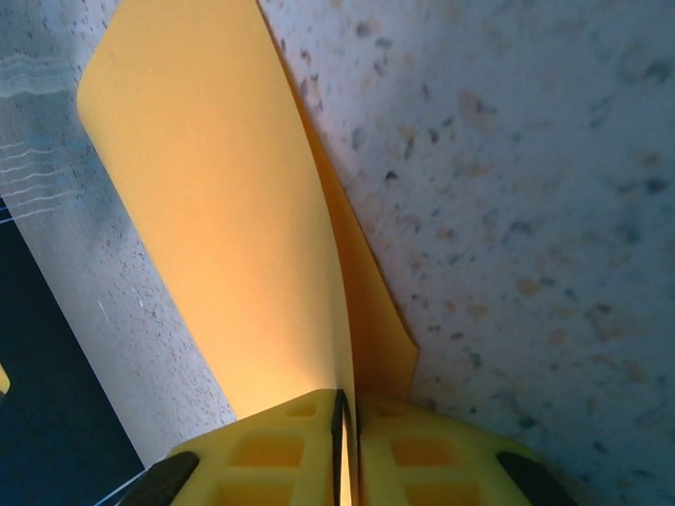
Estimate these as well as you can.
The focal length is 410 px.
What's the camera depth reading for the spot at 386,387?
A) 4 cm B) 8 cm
B
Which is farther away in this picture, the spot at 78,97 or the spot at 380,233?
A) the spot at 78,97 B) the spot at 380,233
A
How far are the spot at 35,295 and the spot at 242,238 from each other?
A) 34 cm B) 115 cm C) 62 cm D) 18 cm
C
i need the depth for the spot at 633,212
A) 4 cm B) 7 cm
A
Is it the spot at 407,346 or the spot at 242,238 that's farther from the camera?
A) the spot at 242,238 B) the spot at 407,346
A
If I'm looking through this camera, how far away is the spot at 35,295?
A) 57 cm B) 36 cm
A
